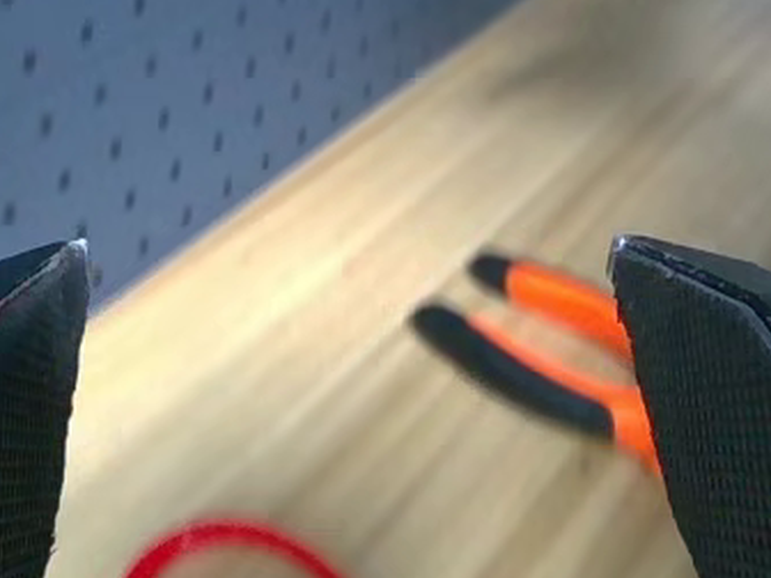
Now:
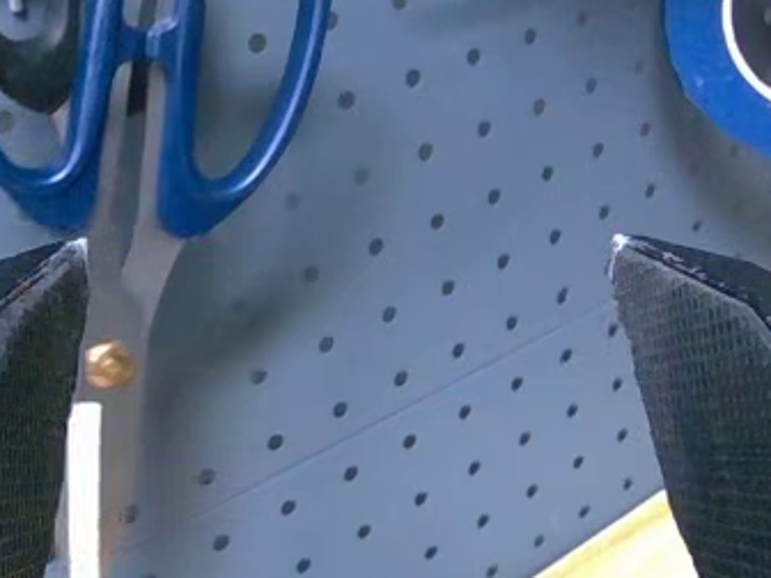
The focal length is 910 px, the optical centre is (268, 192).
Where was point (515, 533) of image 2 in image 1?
[115, 242]
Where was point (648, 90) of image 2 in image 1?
out of view
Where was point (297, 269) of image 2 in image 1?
out of view
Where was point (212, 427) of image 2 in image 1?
out of view
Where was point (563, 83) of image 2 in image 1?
out of view
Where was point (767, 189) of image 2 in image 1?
out of view
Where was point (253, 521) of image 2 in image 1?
out of view
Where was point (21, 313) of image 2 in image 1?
on the gripper
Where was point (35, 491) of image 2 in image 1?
on the gripper
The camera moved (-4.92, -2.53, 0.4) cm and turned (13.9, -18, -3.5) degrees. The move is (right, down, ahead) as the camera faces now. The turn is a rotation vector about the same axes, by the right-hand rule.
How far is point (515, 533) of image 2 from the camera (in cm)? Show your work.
Same point in image 1: (115, 242)
Lens distortion: small
Corrected for the turn = (115, 242) rotated by (-13.9, 18, 3.5) degrees = (394, 471)
Parallax in x = 394 - 515 = -121 px
Pixels from centre = 394 - 268 = 126 px
Depth = (focal length · move right - pixels from centre · move ahead) / parallax = (910 · (-4.92) - 126 · 0.4) / (-121) = (-4477.2 - 50.4) / (-121) = -4527.6 / (-121) = 37.4 cm
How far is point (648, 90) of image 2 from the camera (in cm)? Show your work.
Same point in image 1: out of view, so can't triangulate
Depth ≈ 33.9 cm
